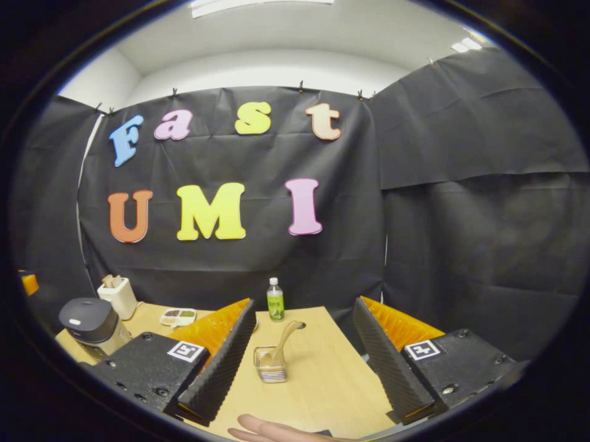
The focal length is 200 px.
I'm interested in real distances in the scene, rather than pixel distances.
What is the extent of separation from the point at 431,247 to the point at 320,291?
1.907ft

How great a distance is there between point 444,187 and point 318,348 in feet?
2.510

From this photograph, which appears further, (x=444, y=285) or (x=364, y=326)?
(x=444, y=285)

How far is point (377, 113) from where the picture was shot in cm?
90.8

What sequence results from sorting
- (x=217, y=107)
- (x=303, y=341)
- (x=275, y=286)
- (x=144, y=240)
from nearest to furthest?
1. (x=303, y=341)
2. (x=275, y=286)
3. (x=144, y=240)
4. (x=217, y=107)

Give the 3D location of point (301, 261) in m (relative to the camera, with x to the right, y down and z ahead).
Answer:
(0.031, 0.219, 0.915)

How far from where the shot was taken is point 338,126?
94.1 cm

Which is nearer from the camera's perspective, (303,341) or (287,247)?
(303,341)

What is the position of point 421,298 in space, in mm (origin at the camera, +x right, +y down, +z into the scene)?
(544, 371, 655)

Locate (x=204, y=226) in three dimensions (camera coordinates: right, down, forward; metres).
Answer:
(-0.424, 0.026, 0.854)

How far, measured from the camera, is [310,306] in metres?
0.923

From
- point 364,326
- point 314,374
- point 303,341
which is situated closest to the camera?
point 364,326

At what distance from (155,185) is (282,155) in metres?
0.664

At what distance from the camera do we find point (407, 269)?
767 mm

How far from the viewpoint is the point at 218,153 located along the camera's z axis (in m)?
0.861

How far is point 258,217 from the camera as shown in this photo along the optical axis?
89.2cm

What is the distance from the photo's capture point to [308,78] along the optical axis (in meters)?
0.940

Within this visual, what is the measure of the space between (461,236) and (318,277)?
679 millimetres

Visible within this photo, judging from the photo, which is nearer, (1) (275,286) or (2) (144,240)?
(1) (275,286)

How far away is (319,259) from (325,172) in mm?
473

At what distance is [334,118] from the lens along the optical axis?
0.940 m

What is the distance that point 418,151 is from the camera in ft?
2.227

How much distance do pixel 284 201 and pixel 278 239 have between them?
7.69 inches
